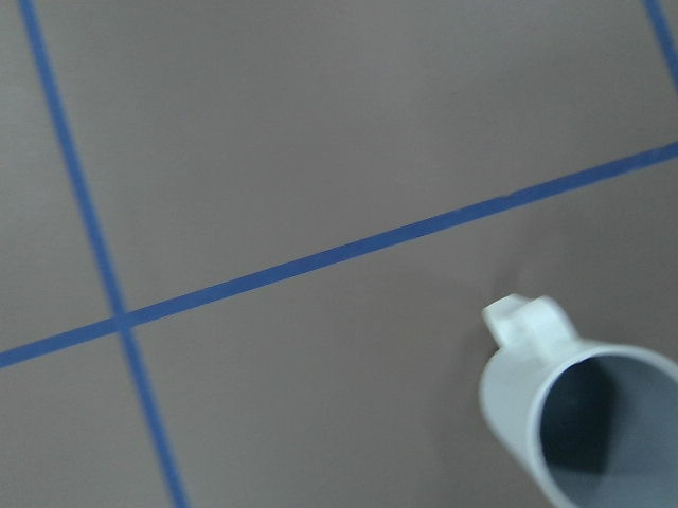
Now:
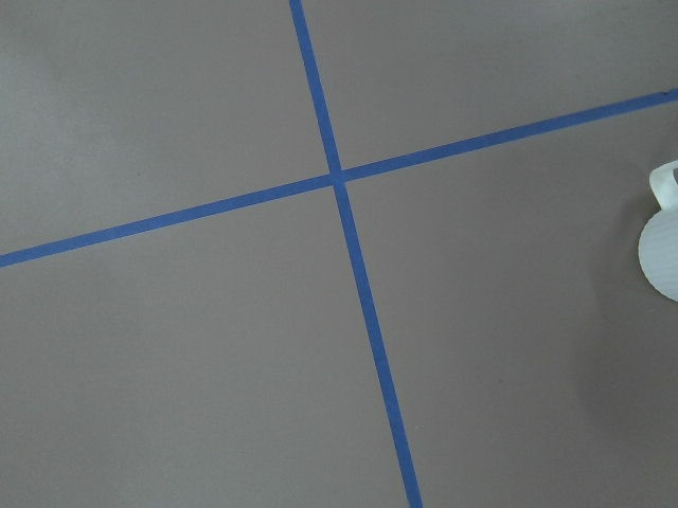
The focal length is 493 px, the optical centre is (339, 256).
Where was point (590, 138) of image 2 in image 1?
[418, 257]
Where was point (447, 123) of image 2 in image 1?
[250, 247]
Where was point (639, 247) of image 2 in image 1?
[481, 391]
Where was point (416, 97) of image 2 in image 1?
[212, 217]
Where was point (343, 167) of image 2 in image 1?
[128, 309]
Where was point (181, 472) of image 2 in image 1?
out of view
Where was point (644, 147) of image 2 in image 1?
[482, 266]
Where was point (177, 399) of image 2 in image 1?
out of view
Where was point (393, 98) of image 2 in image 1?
[184, 220]
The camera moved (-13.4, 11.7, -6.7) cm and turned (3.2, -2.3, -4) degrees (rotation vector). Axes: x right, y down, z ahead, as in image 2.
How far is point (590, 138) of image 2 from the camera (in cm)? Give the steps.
Match in image 1: (418, 257)
Lens distortion: small
With the camera's turn undone = (418, 257) rotated by (-3.2, 2.3, 4) degrees = (437, 291)
Shift in x = 437 − 590 = -153 px
Pixels from centre = 437 − 339 = 98 px
Depth = (focal length × move right − pixels from centre × move ahead) ÷ shift = (493 × (-13.4) − 98 × (-6.7)) ÷ (-153) = (-6606.2 − (-656.6)) ÷ (-153) = -5949.6 ÷ (-153) = 38.9 cm
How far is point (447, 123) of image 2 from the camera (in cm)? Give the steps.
Match in image 1: (250, 247)
Lens distortion: small
With the camera's turn undone = (250, 247) rotated by (-3.2, 2.3, 4) degrees = (270, 269)
Shift in x = 270 − 447 = -177 px
Pixels from centre = 270 − 339 = -69 px
Depth = (focal length × move right − pixels from centre × move ahead) ÷ shift = (493 × (-13.4) − (-69) × (-6.7)) ÷ (-177) = (-6606.2 − 462.3) ÷ (-177) = -7068.5 ÷ (-177) = 39.9 cm
